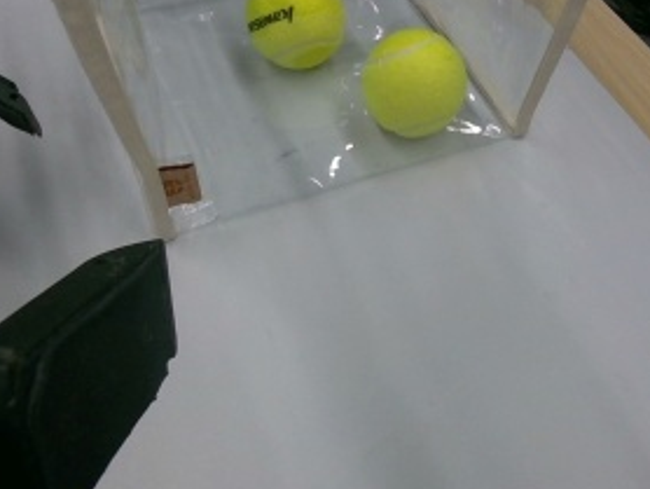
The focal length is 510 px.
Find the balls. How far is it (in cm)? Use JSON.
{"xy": [295, 15], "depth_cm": 33.1}
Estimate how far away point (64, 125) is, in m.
0.324
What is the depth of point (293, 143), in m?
0.335
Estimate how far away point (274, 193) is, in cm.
31.4
